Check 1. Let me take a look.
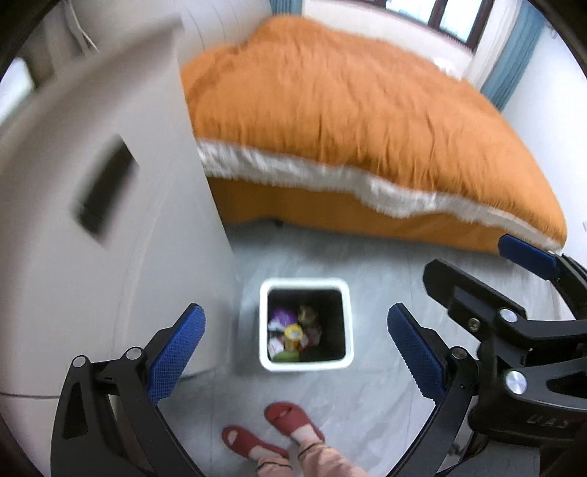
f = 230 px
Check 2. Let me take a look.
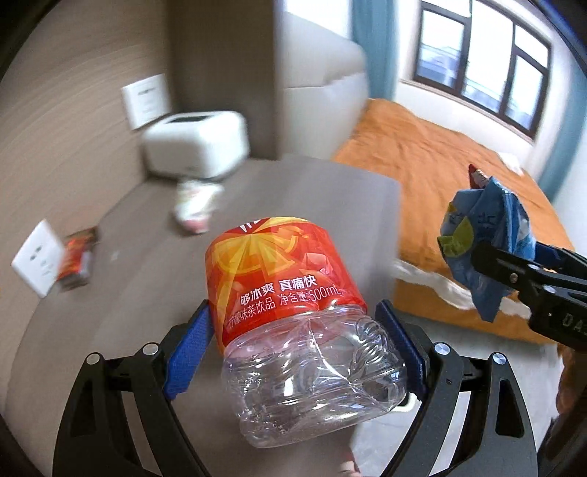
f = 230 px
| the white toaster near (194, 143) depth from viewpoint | 27.8 centimeters |
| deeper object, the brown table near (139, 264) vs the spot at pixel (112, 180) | The spot at pixel (112, 180) |
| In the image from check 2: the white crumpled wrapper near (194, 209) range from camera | 24.3 centimeters |
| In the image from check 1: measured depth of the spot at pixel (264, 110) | 45.3 centimeters |
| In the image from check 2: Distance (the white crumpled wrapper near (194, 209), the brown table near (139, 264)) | 9.6 centimeters |
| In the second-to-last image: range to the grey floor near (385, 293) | 82.8 centimeters |
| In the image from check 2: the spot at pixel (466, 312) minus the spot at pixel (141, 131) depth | 43.5 centimeters |
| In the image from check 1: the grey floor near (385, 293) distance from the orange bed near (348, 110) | 67.0 centimeters |
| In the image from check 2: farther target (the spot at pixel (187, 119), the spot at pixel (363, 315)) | The spot at pixel (187, 119) |
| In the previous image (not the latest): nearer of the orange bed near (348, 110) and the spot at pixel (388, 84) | The orange bed near (348, 110) |
